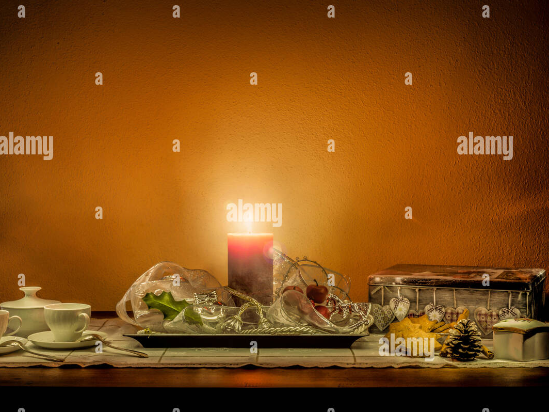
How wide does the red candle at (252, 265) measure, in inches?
2.7 inches.
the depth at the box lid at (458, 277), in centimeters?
124.9 centimeters.
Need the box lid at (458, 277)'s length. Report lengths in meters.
0.272 meters.
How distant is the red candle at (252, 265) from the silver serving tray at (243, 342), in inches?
5.5 inches.
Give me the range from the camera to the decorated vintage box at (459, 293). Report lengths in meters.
1.236 meters.
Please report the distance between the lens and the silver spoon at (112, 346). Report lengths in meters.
1.160 meters.
